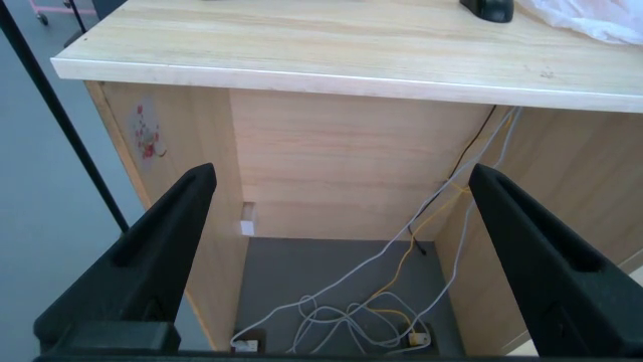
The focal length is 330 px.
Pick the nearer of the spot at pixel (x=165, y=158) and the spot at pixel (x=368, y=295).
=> spot at pixel (x=165, y=158)
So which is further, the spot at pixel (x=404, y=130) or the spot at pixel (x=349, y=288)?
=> spot at pixel (x=349, y=288)
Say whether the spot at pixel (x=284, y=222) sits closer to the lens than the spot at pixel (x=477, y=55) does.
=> no
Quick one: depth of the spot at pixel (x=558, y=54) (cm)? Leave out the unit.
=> 33.8
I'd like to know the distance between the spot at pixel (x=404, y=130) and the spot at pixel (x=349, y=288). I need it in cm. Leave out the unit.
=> 60.7
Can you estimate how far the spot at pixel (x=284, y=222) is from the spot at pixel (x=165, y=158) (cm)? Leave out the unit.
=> 80.5
